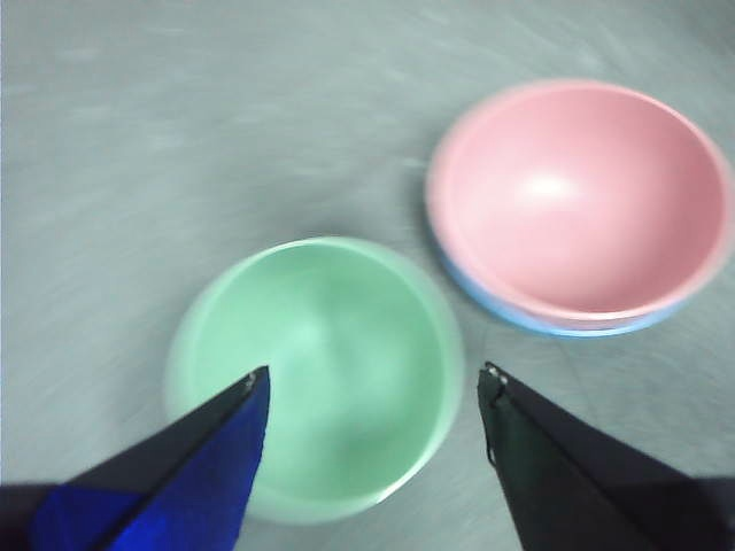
In this image, the depth of the blue bowl at pixel (505, 312) is roughly 31.5 centimeters.
A string stretched from the red bowl at pixel (579, 201) to the spot at (562, 439) would measure 31.7 centimeters.
The red bowl at pixel (579, 201) is at a depth of 36.2 centimeters.
The depth of the spot at (473, 137) is 32.8 centimeters.
Behind the spot at (562, 439), at a greater camera distance, sits the spot at (467, 178), by 25.8 centimeters.
Looking through the camera, the spot at (548, 519) is about 6.5 centimeters away.
The estimated depth of the spot at (404, 63) from the camera is 45.0 centimeters.
The spot at (123, 108) is at a depth of 46.5 centimeters.
